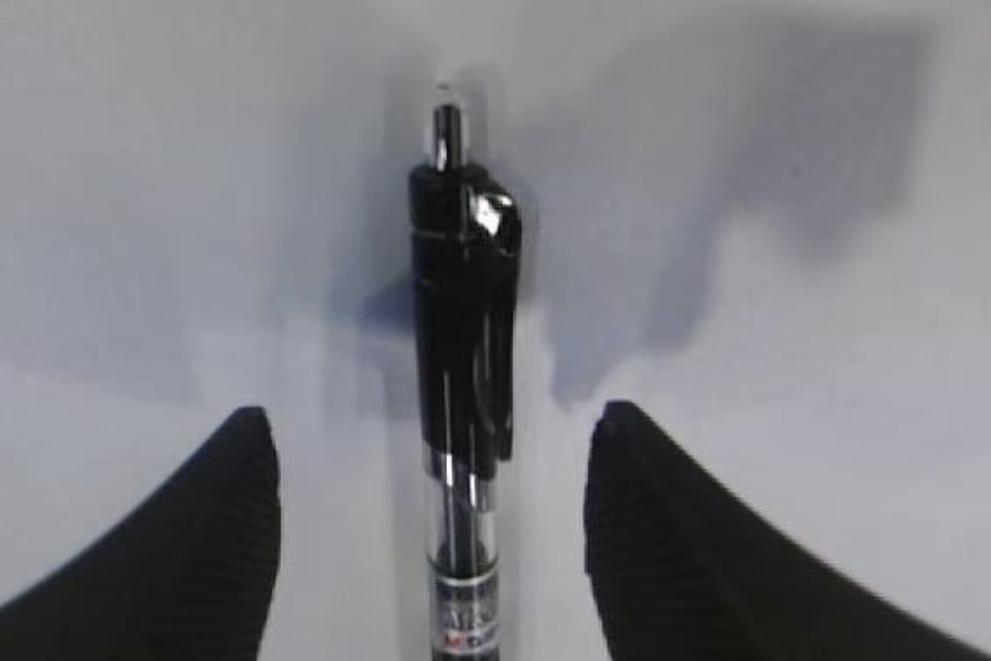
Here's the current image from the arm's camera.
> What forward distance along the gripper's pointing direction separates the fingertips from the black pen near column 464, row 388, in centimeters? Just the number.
0.6
